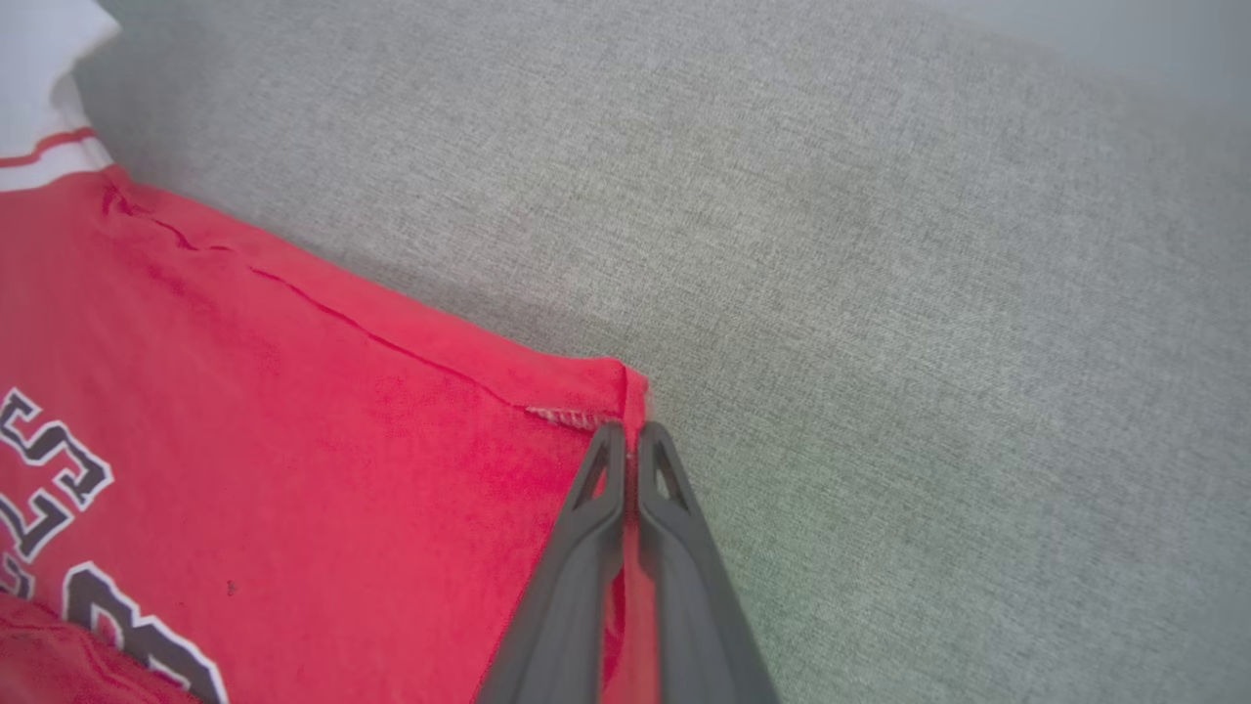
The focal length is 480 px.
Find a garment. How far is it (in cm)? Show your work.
Pixel: (293, 451)
Endpoints: (153, 669), (331, 265)
Size in pixels = √((331 - 153)² + (669 - 265)²) = 441 px
Real size ≈ 13.8 cm
Depth = focal length × real size / size in pixels = 480 × 13.8 / 441 = 15.0 cm
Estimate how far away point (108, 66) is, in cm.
20.7
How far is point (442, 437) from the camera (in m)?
0.14
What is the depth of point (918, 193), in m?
0.16
